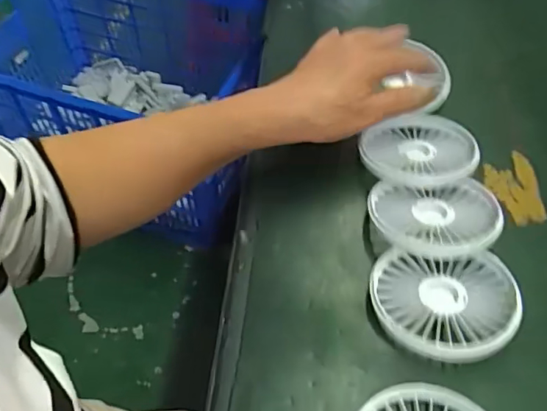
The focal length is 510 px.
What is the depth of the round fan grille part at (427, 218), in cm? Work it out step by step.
Edges: (370, 220), (503, 215)
Actual span: about 9.3 cm
Span in the image = sqrt((503 - 370)^2 + (220 - 215)^2) = 133 px
Depth = focal length * actual span / span in the image = 510 * 9.3 / 133 = 35.7 cm
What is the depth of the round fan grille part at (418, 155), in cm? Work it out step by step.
Edges: (358, 150), (480, 150)
Actual span: about 9.7 cm
Span in the image = 480 - 358 = 122 px
Depth = focal length * actual span / span in the image = 510 * 9.7 / 122 = 40.5 cm
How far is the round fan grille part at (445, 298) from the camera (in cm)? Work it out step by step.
Edges: (371, 303), (522, 303)
Actual span: about 9.4 cm
Span in the image = 522 - 371 = 151 px
Depth = focal length * actual span / span in the image = 510 * 9.4 / 151 = 31.7 cm
